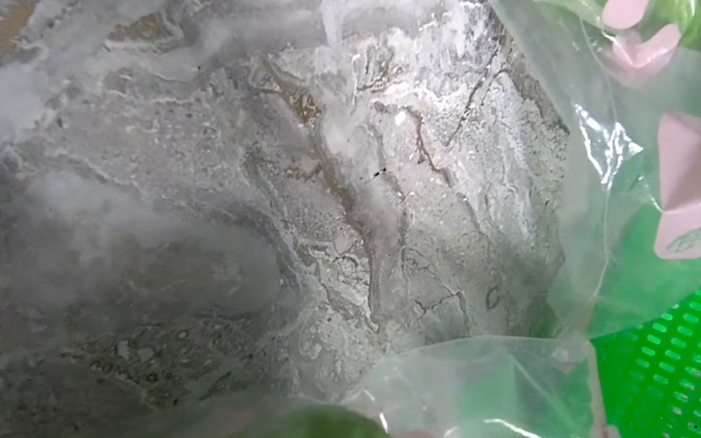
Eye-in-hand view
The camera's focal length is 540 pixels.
camera range to the spot at pixel [263, 264]: 172mm
the spot at pixel [530, 98] range from camera: 247mm
the spot at pixel [29, 401] depth estimate: 132mm
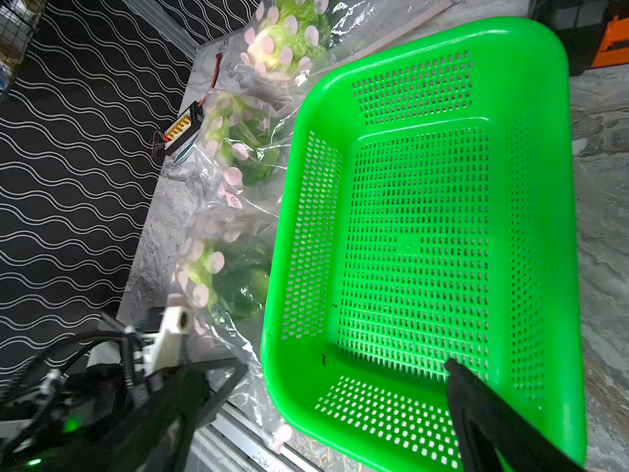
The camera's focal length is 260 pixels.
camera range to the spot at pixel [78, 255]: 653mm
the spot at pixel [282, 23] range from camera: 415mm
the spot at pixel [254, 458] depth estimate: 383mm
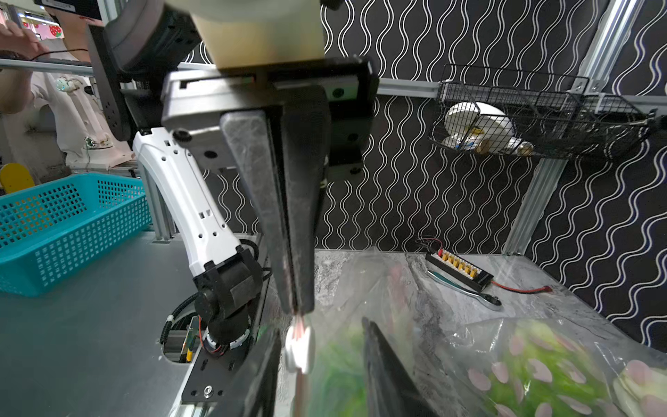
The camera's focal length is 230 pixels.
camera range to the spot at pixel [441, 275]: 558mm
the spot at pixel [297, 345] range from camera: 93mm
the spot at pixel [359, 328] depth estimate: 429mm
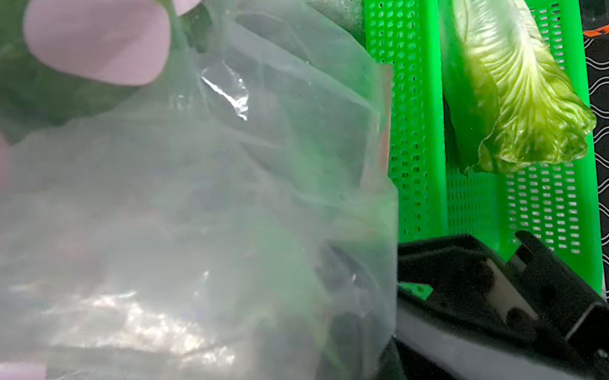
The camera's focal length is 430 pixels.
camera range to the spot at pixel [373, 2]: 317mm
the spot at pixel [571, 50] range from camera: 391mm
the spot at pixel [453, 25] depth estimate: 353mm
